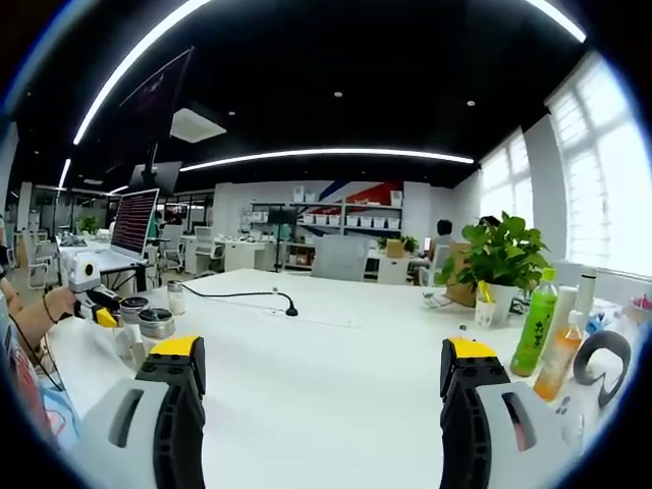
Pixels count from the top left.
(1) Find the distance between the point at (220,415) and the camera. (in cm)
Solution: Approximately 18.6 cm.
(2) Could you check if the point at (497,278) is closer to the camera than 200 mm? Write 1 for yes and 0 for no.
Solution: 0
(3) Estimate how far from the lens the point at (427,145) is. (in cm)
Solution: That's 324.8 cm.
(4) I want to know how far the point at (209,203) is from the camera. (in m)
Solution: About 5.010 m from the camera.
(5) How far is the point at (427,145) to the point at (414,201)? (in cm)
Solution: About 177.5 cm.
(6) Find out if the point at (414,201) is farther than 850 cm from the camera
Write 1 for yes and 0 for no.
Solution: 0
